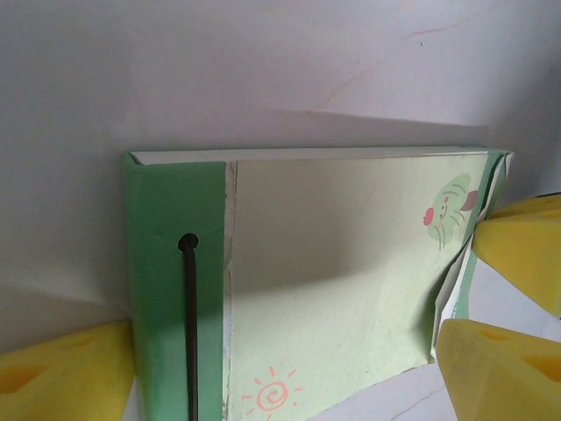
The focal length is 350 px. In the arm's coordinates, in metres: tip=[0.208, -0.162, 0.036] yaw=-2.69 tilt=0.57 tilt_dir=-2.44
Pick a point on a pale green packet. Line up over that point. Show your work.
Pale green packet: at (333, 281)
Going straight down, the gripper lands at: (277, 325)
Error right in the picture ≈ 0.020 m
Error up in the picture ≈ 0.008 m
Picture right, in the arm's axes = (cos(yaw), sin(yaw)) = (cos(-2.69), sin(-2.69)) = (-0.900, -0.436)
Picture up, in the arm's axes = (-sin(yaw), cos(yaw)) = (0.436, -0.900)
Move = error right * picture right + error up * picture up = 0.020 * (-0.900, -0.436) + 0.008 * (0.436, -0.900) = (-0.015, -0.016) m
Goal = tip + move = (0.208, -0.162) + (-0.015, -0.016) = (0.193, -0.178) m
Length of the move = sqrt((-0.015)^2 + (-0.016)^2) = 0.022 m
Lined up before the move (within 0.02 m)? 0.022 >= 0.02, so no
